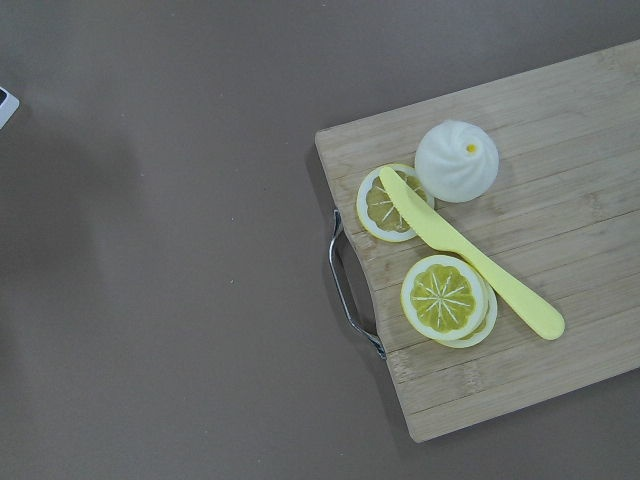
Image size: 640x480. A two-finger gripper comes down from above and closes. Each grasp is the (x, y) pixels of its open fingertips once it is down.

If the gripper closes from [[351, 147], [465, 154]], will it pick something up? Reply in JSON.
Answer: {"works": false, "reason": "finger_hits_object"}

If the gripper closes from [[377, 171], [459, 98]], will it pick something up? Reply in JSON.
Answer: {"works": false, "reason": "slips"}

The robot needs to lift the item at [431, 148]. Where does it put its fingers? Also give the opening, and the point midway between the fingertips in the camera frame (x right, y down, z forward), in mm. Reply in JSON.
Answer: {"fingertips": [[411, 131], [491, 203]], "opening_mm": 80, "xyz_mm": [96, -56, 343]}

